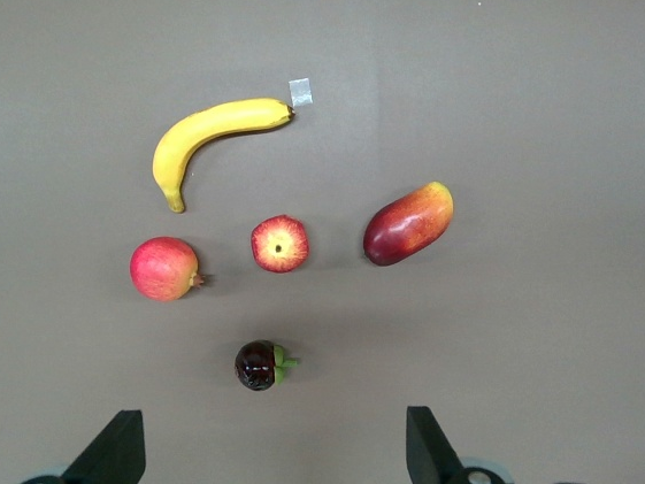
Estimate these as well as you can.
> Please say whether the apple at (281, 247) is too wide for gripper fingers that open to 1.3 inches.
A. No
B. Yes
B.
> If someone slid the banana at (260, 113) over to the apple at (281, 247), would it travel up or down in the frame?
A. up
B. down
B.
